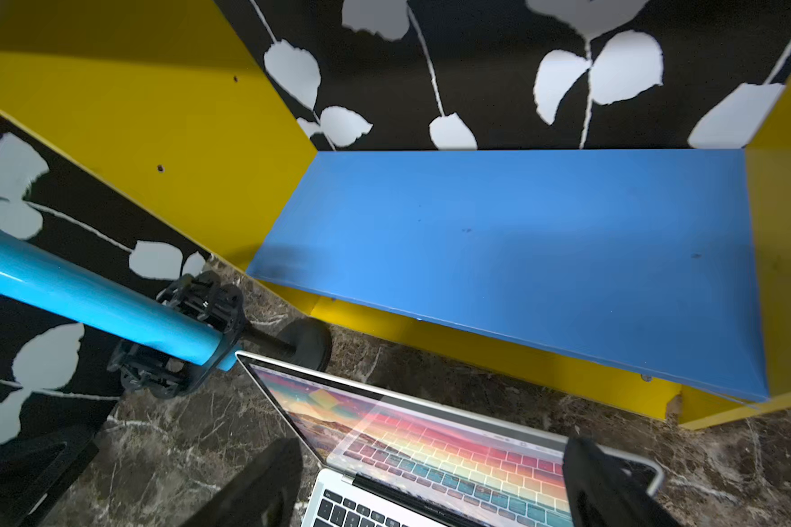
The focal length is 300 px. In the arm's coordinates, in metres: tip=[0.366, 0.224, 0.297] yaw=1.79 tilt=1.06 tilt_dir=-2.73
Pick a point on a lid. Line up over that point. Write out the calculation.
Lid: pixel (350, 406)
Where the gripper would land: (493, 468)
Offset right in the image ≈ -0.100 m
Offset up in the image ≈ 0.037 m
Image right, in the arm's axes = (cos(yaw), sin(yaw)) = (cos(1.79), sin(1.79)) = (-0.217, 0.976)
Image up, in the arm's axes = (-sin(yaw), cos(yaw)) = (-0.976, -0.217)
Move = offset right * image right + offset up * image up = -0.100 * (-0.217, 0.976) + 0.037 * (-0.976, -0.217) = (-0.014, -0.106) m
Target = tip + move = (0.366, 0.224) + (-0.014, -0.106) = (0.352, 0.118) m
Length of the move = sqrt((-0.014)^2 + (-0.106)^2) = 0.107 m
Lined up already (within 0.02 m)? 0.107 >= 0.02, so no
